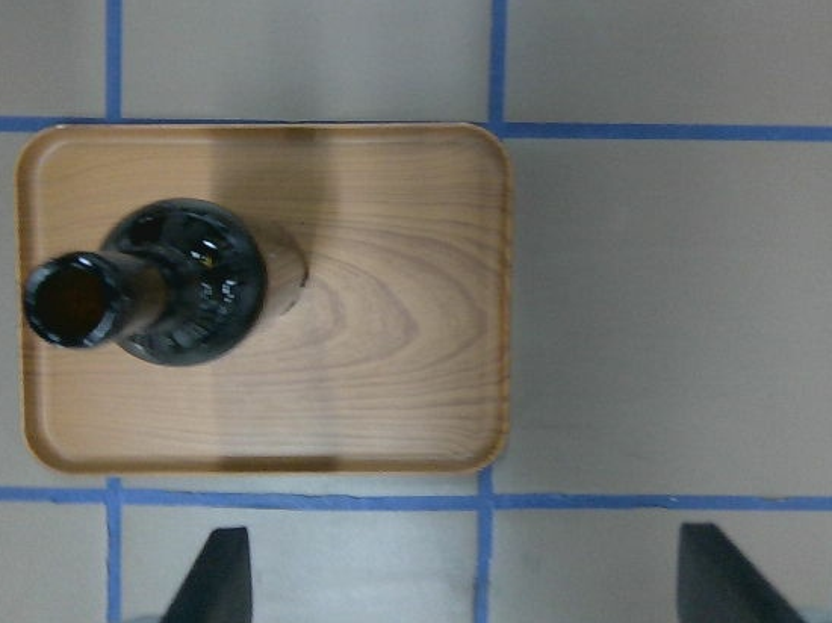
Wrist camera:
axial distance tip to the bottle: 10.6 centimetres
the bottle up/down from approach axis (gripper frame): up by 5.1 centimetres
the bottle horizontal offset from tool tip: left by 9.5 centimetres
